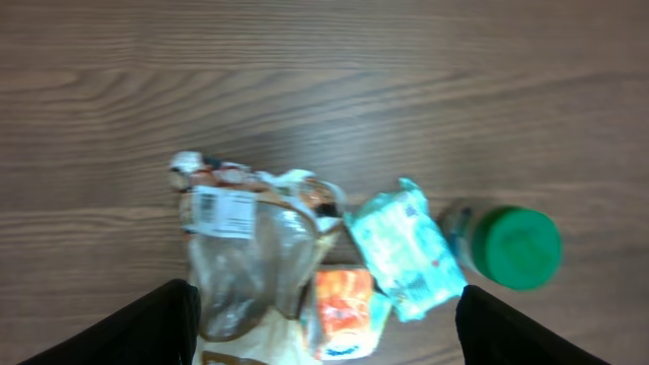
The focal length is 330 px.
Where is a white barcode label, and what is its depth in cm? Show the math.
Pixel: (224, 206)
Endpoints: (193, 209), (253, 216)
Size in the image = sqrt((253 - 193)^2 + (216 - 209)^2) = 60 px
Actual size ≈ 4.9 cm
Depth = focal length * actual size / size in the image = 330 * 4.9 / 60 = 27.0 cm
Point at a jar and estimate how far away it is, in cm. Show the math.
Pixel: (503, 237)
Endpoints: (497, 282), (505, 206)
Size in the image = sqrt((505 - 497)^2 + (282 - 206)^2) = 76 px
Actual size ≈ 6.1 cm
Depth = focal length * actual size / size in the image = 330 * 6.1 / 76 = 26.5 cm
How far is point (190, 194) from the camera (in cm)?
26.6
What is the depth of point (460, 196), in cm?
34.0
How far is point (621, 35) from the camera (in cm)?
35.7
